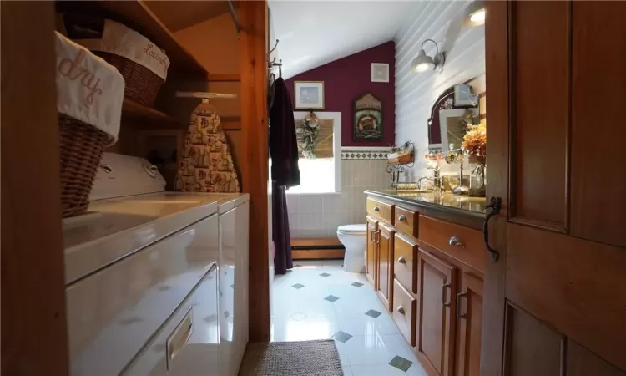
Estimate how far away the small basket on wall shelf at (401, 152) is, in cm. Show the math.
Edge pixels: (387, 154), (414, 154)
True size: about 29.8 cm
Size in the image = 414 - 387 = 27 px
Focal length: about 290 px
Depth = focal length * true size / size in the image = 290 * 29.8 / 27 = 320.1 cm
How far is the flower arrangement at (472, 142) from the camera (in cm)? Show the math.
Edge pixels: (474, 124), (472, 162)
True size: about 20.9 cm
Size in the image = sqrt((474 - 472)^2 + (162 - 124)^2) = 38 px
Depth = focal length * true size / size in the image = 290 * 20.9 / 38 = 159.5 cm
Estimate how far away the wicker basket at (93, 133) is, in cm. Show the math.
Edge pixels: (61, 33), (66, 216)
True size: about 39.5 cm
Size in the image = sqrt((66 - 61)^2 + (216 - 33)^2) = 183 px
Depth = focal length * true size / size in the image = 290 * 39.5 / 183 = 62.6 cm
